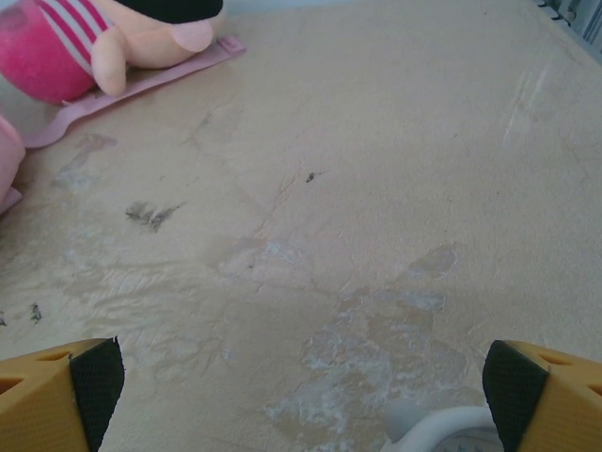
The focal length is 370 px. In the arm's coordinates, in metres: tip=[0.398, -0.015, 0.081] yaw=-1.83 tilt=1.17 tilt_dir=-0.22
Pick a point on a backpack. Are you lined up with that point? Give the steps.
Backpack: at (104, 39)
Where the gripper would land if lowered vertically: (321, 426)
Error right in the picture ≈ -0.140 m
Error up in the picture ≈ 0.230 m
Picture right, in the arm's axes = (cos(yaw), sin(yaw)) = (cos(-1.83), sin(-1.83)) = (-0.256, -0.967)
Picture up, in the arm's axes = (-sin(yaw), cos(yaw)) = (0.967, -0.256)
Move = error right × picture right + error up × picture up = -0.140 × (-0.256, -0.967) + 0.230 × (0.967, -0.256) = (0.258, 0.076) m
Goal = tip + move = (0.398, -0.015) + (0.258, 0.076) = (0.656, 0.061) m
Distance to move = √(0.258² + 0.076²) = 0.269 m
Lined up (within 0.02 m)? 0.269 ≥ 0.02, so no
